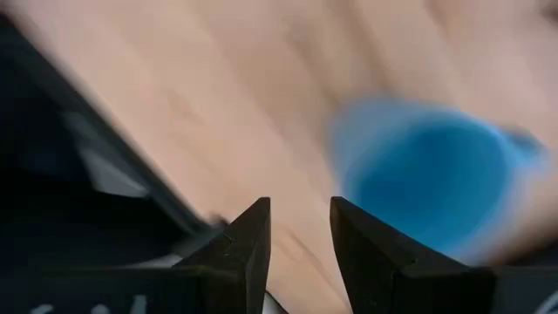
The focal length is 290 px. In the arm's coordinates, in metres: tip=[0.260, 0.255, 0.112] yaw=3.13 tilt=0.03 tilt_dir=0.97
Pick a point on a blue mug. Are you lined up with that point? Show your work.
Blue mug: pixel (427, 175)
Going straight down, the gripper lands at: (292, 124)
Error right in the image ≈ 0.116 m
Error up in the image ≈ -0.045 m
Image right, in the arm's axes = (cos(yaw), sin(yaw)) = (cos(3.13), sin(3.13)) = (-1.000, 0.012)
Image up, in the arm's axes = (-sin(yaw), cos(yaw)) = (-0.012, -1.000)
Move = error right × image right + error up × image up = 0.116 × (-1.000, 0.012) + (-0.045) × (-0.012, -1.000) = (-0.115, 0.046) m
Goal = tip + move = (0.260, 0.255) + (-0.115, 0.046) = (0.145, 0.301) m
Length of the move = √((-0.115)² + 0.046²) = 0.124 m
Lined up (within 0.02 m)? 0.124 ≥ 0.02, so no
